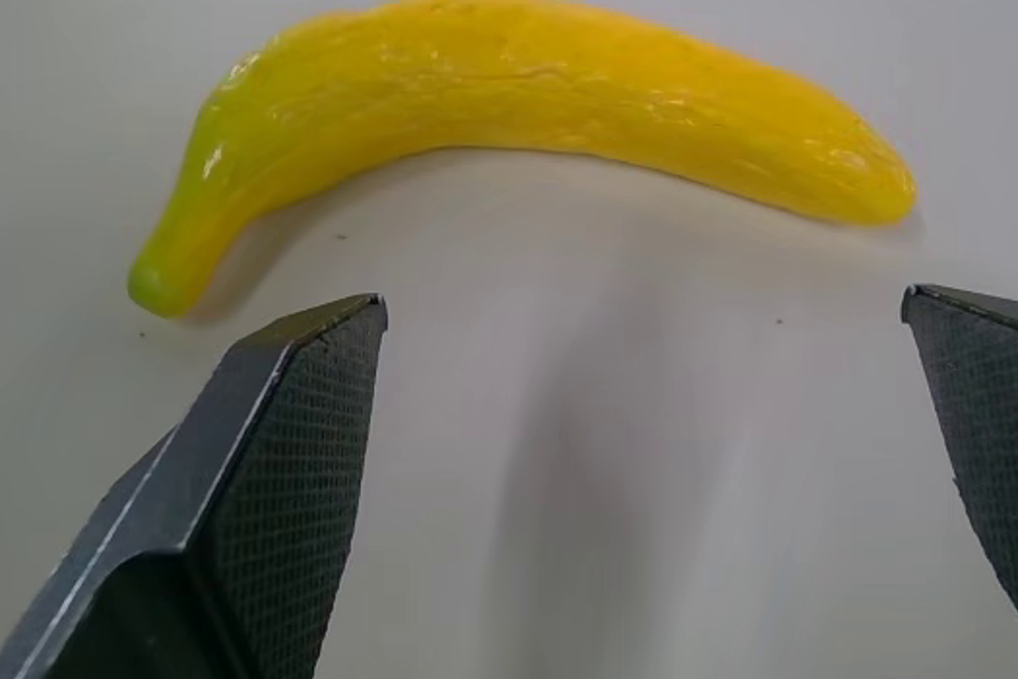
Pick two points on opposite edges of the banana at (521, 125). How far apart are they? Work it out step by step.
Actual size ≈ 13.0 cm
Edge pixels: (181, 170), (820, 87)
Size in the image = √((820 − 181)² + (170 − 87)²) = 644 px
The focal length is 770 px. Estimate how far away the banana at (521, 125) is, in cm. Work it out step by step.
Depth = focal length × actual size ÷ size in the image = 770 × 13.0 ÷ 644 = 15.5 cm
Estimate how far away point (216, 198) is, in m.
0.144
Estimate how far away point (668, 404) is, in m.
0.143
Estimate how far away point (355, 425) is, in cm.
8.8
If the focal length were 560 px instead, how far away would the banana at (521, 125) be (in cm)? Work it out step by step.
Depth = focal length × actual size ÷ size in the image = 560 × 13.0 ÷ 644 = 11.3 cm
